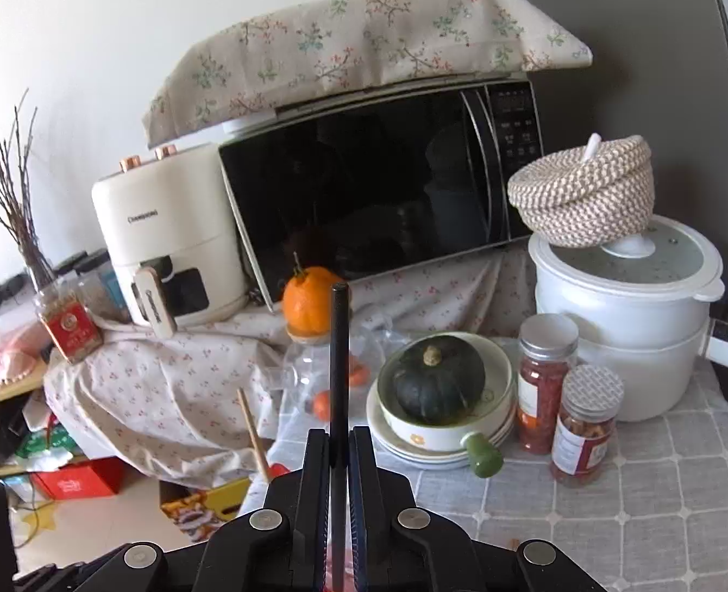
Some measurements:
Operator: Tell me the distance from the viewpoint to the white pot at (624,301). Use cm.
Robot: 30.4 centimeters or so.
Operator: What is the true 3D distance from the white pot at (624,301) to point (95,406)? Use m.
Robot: About 0.779 meters apart.
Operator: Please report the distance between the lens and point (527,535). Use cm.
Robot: Point (527,535) sits about 29.8 centimeters away.
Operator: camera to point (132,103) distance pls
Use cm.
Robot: It's about 65.5 centimeters away.
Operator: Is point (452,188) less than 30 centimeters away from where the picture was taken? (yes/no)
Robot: No
